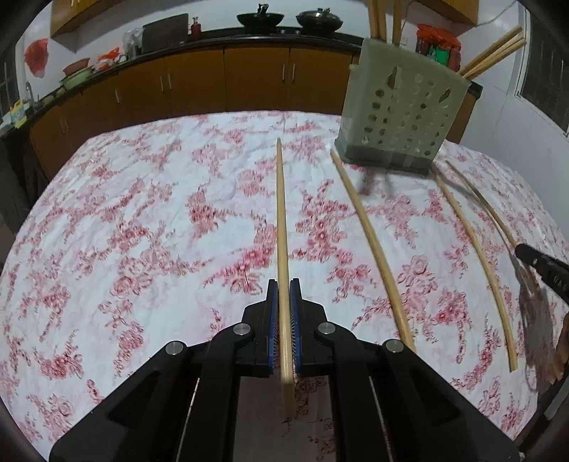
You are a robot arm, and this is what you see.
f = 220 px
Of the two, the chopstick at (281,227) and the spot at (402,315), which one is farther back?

chopstick at (281,227)

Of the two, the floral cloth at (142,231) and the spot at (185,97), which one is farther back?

spot at (185,97)

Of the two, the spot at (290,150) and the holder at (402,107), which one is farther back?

spot at (290,150)

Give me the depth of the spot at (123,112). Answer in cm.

106.8

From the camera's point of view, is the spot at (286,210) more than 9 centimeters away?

yes

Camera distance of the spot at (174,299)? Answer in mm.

124

